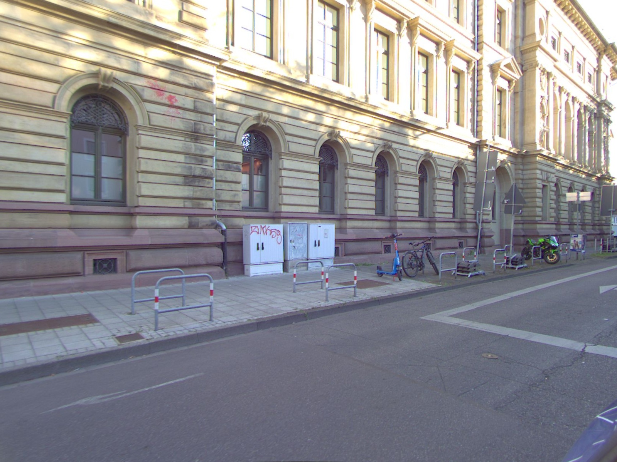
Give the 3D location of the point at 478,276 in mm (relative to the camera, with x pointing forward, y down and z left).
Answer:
(11430, 1282, -5018)

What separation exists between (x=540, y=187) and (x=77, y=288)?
23.9 metres

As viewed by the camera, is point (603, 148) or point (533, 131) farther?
point (603, 148)

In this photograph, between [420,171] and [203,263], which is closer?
[203,263]

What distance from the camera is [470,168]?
19792 millimetres

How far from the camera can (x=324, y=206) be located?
13974 mm

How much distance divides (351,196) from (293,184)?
9.07 feet

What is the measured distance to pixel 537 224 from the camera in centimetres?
2268

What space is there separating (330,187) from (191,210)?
6278mm

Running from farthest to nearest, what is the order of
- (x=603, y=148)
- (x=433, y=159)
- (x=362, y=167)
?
(x=603, y=148) → (x=433, y=159) → (x=362, y=167)

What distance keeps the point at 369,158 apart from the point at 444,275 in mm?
5286

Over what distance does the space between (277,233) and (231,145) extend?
272 cm

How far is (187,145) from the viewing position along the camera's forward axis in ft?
30.9

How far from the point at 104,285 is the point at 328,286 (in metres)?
4.89

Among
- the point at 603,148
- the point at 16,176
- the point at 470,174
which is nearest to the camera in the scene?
the point at 16,176

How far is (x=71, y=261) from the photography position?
25.1 feet

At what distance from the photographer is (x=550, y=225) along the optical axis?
2362 cm

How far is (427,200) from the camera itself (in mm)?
18062

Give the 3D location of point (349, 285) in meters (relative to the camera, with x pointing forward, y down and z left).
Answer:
(8.07, 1.11, -0.87)

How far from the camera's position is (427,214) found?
18070mm

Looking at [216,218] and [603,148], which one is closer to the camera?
[216,218]

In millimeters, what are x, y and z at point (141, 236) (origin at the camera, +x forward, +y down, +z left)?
(8534, 117, 3759)

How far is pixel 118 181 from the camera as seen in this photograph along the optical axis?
29.4ft
